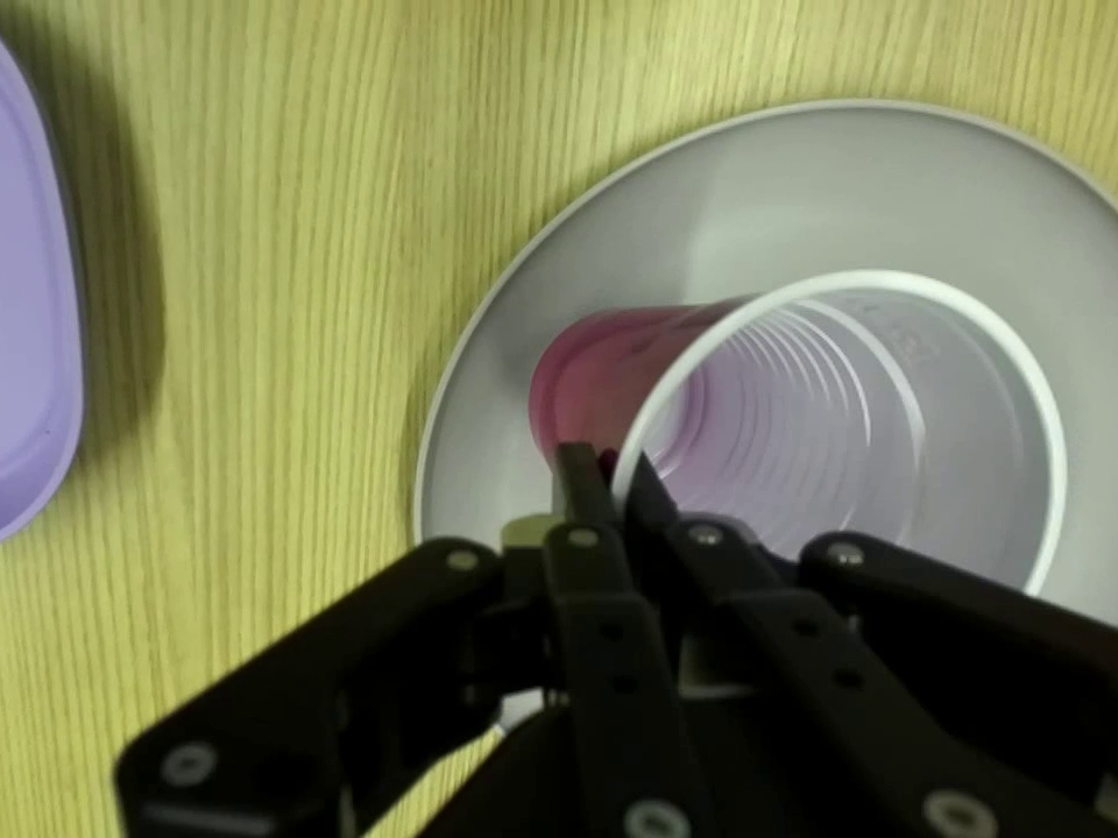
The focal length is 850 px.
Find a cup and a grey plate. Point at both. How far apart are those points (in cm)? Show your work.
Cup: pixel (833, 403), depth ≈ 23.4 cm
Grey plate: pixel (822, 187), depth ≈ 27.1 cm
Gap in the image plane ≈ 7.0 cm
Depth gap = 27.1 - 23.4 = 3.7 cm
Distance = √(gap in the image plane² + depth gap²) = √(7.0² + 3.7²) = 7.9 cm
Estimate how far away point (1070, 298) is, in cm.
28.1
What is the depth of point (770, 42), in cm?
26.1
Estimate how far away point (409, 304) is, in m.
0.28
